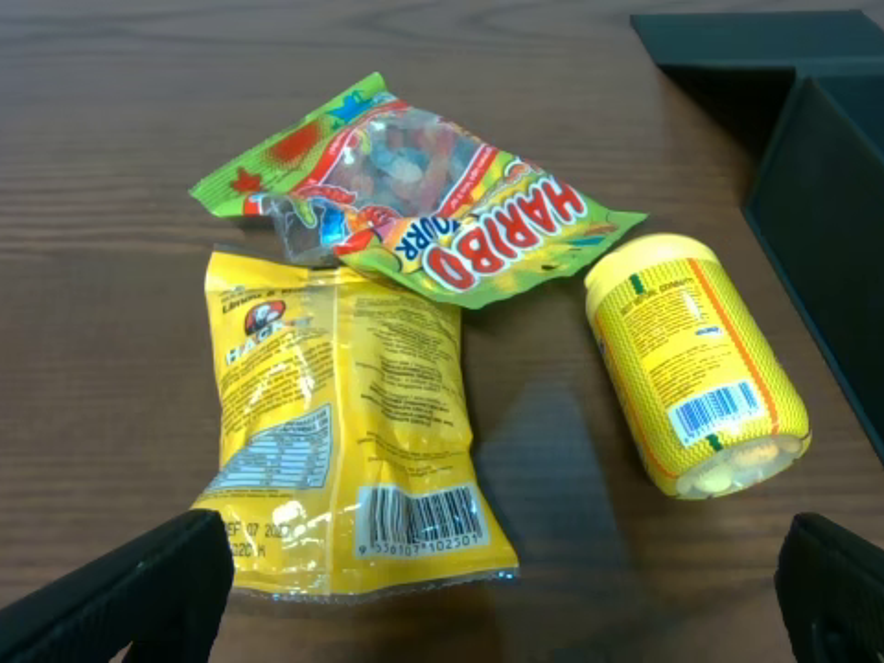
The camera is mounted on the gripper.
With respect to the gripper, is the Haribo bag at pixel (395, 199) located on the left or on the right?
Left

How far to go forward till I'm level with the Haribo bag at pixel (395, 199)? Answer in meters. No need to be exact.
About 0.22 meters

